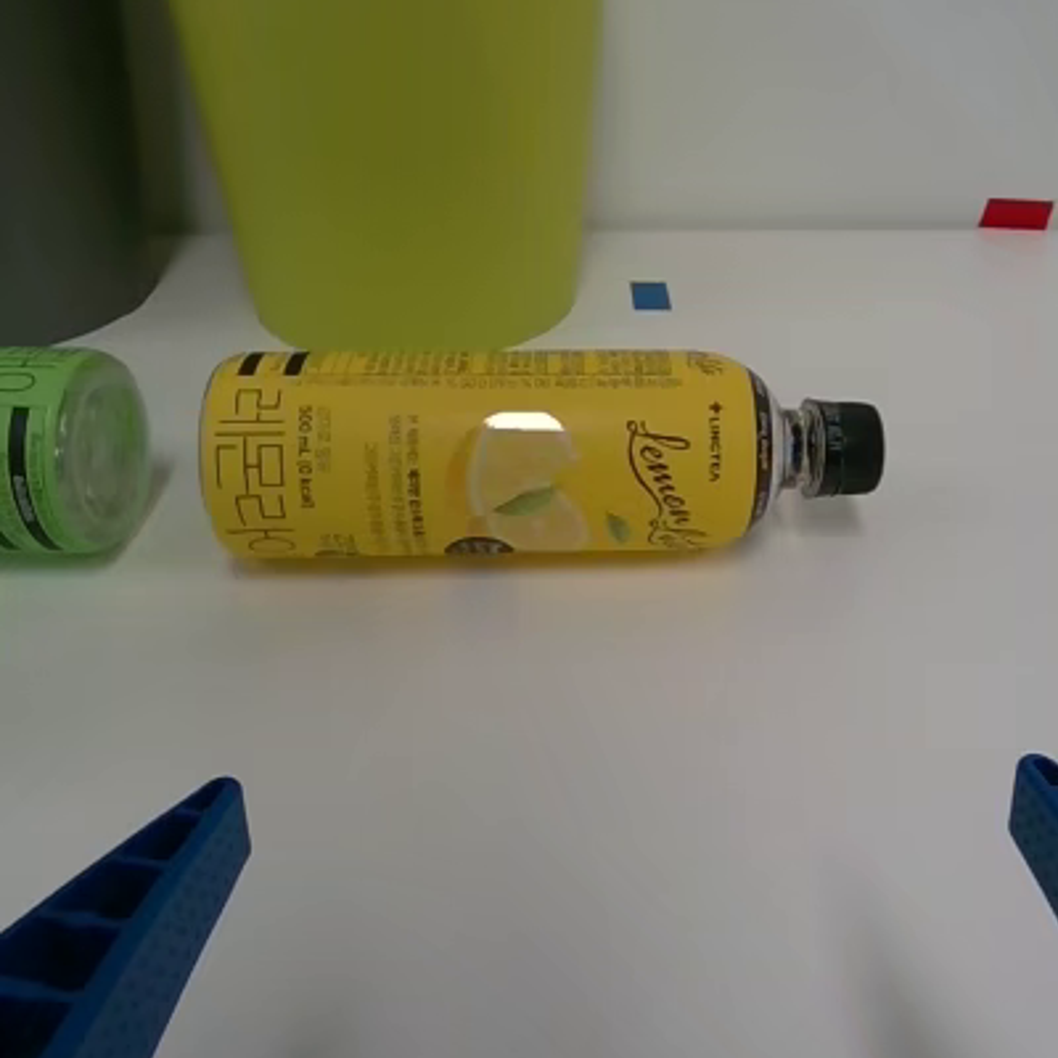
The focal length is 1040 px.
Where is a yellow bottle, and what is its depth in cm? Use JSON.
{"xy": [540, 450], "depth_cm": 30.0}
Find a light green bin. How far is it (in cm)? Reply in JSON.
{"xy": [384, 9], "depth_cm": 36.9}
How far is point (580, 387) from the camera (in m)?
0.306
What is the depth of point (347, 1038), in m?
0.203
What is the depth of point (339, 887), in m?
0.232
